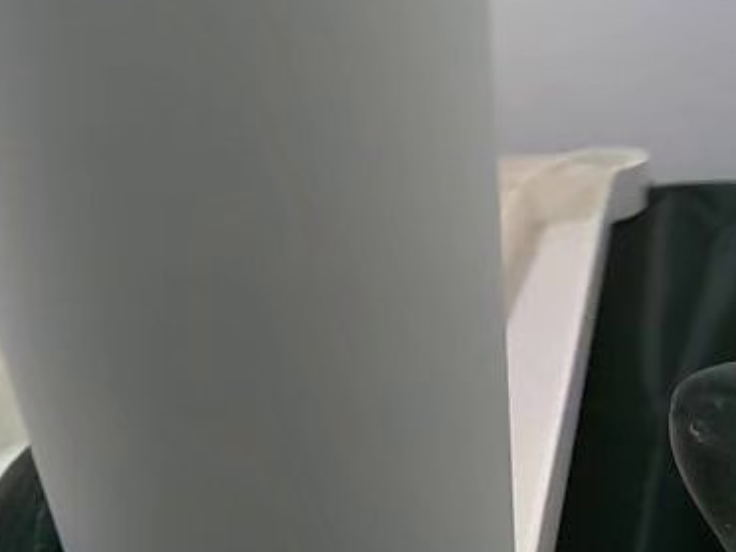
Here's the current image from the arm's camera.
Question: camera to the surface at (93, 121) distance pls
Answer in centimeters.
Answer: 6.2 cm

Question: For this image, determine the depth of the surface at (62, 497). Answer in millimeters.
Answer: 61 mm

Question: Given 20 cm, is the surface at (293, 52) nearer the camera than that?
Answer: yes

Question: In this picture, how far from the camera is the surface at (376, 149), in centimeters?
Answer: 6.5 cm

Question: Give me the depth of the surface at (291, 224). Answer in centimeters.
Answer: 6.4 cm

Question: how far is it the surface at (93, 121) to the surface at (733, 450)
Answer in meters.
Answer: 0.070 m

